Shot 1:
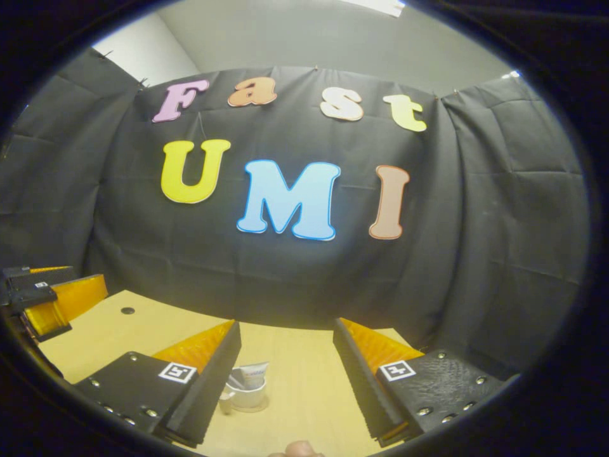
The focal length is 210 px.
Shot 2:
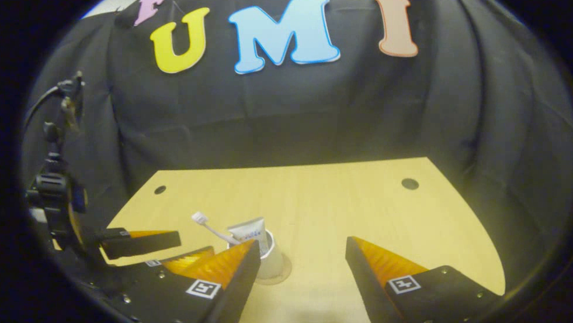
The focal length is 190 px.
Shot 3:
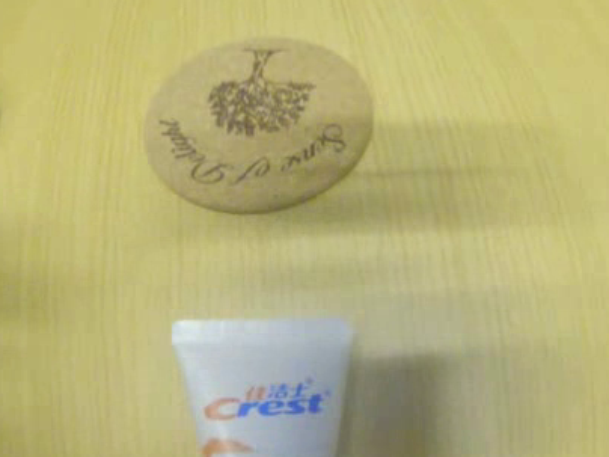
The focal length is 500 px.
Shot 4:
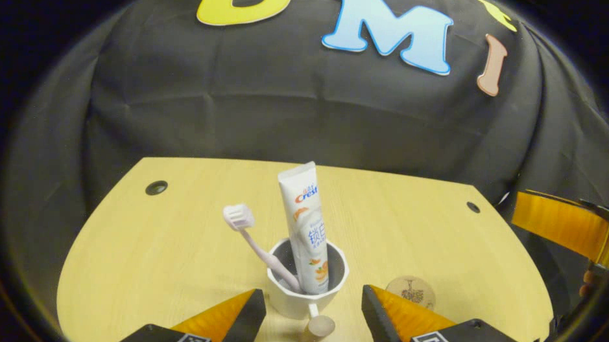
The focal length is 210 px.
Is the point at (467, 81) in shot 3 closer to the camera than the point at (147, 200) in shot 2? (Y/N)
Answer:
Y
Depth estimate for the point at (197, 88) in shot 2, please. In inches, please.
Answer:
24.5 inches
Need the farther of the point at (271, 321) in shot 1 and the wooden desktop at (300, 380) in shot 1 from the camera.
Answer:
The point at (271, 321) in shot 1
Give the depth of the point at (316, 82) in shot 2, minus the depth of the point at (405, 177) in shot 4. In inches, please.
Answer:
-4.2 inches
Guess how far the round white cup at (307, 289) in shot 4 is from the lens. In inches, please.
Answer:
7.7 inches
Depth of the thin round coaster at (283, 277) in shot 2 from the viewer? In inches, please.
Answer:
11.4 inches
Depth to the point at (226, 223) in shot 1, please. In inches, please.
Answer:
28.2 inches
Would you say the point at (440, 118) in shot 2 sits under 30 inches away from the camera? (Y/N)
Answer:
Y
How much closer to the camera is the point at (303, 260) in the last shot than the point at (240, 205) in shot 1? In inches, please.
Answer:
21.1 inches
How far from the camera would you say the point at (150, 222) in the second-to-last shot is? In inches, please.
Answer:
7.1 inches
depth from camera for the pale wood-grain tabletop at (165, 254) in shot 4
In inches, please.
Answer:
10.8 inches
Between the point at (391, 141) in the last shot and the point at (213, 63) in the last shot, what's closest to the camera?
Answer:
The point at (213, 63) in the last shot
